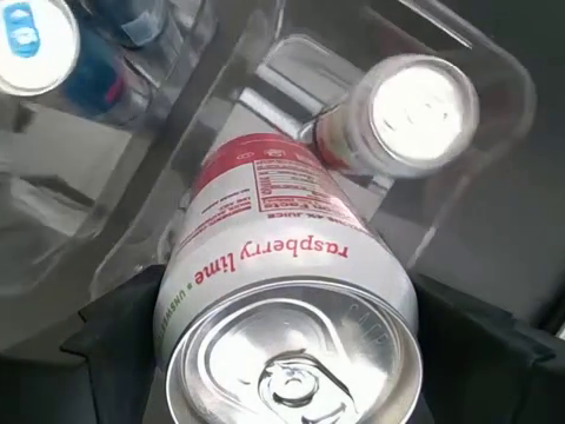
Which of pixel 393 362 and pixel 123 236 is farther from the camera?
pixel 123 236

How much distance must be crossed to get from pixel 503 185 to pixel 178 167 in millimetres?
283

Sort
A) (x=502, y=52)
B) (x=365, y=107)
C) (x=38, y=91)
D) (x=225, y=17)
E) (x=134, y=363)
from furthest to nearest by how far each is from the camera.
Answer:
(x=502, y=52)
(x=225, y=17)
(x=365, y=107)
(x=38, y=91)
(x=134, y=363)

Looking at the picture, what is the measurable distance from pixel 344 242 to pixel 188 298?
0.120ft

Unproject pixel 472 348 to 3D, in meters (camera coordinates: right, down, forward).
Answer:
(0.037, 0.026, 0.077)

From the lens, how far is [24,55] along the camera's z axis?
0.172 metres

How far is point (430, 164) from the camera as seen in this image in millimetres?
213

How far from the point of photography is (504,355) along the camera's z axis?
69 millimetres

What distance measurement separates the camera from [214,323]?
0.270 feet

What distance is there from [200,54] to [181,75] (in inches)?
0.92

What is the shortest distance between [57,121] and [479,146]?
361 millimetres

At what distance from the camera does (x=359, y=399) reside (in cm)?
9.4

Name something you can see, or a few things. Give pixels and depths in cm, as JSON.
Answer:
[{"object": "held can", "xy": [281, 271], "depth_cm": 8.0}]

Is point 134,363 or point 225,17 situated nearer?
point 134,363

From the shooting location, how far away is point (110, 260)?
320 millimetres

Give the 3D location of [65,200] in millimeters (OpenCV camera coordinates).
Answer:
(-186, -10, 310)

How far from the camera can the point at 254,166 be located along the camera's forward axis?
125 mm

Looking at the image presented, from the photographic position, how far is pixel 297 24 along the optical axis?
317 mm
